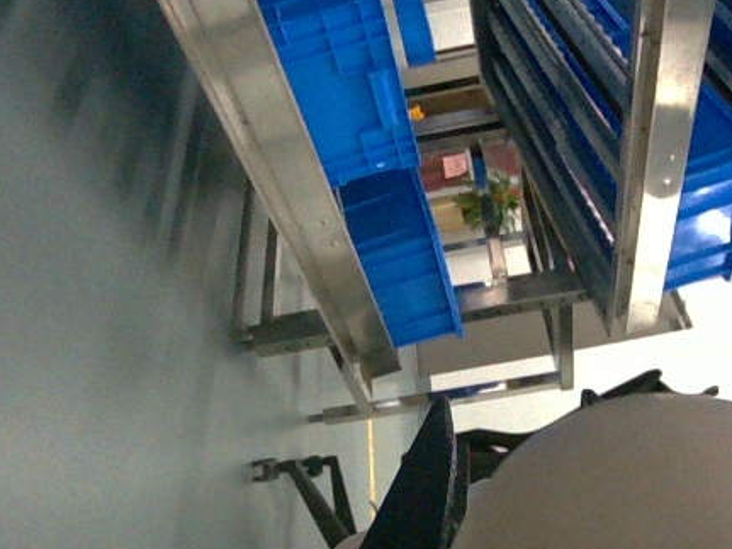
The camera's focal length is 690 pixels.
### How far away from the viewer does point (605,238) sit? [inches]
58.1 inches

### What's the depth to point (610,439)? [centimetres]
8.6 centimetres

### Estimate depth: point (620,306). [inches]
54.9 inches

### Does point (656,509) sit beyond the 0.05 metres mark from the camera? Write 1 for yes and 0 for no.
1

